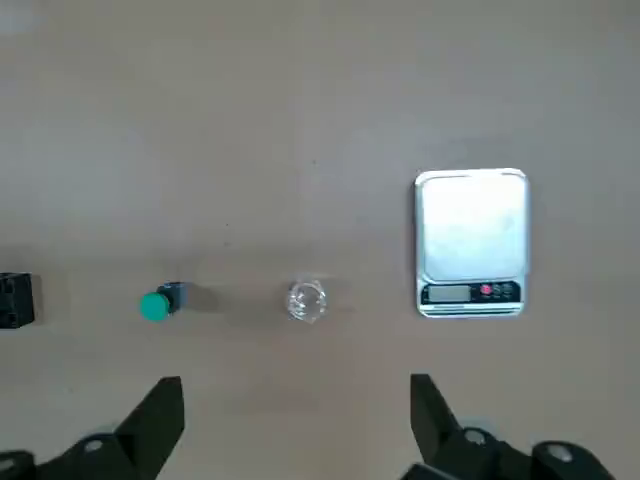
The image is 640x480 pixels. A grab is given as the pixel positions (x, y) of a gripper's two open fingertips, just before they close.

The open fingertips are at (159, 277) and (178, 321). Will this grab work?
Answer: Yes

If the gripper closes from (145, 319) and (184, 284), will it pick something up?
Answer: Yes

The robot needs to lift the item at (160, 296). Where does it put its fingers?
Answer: [[146, 284], [184, 315]]

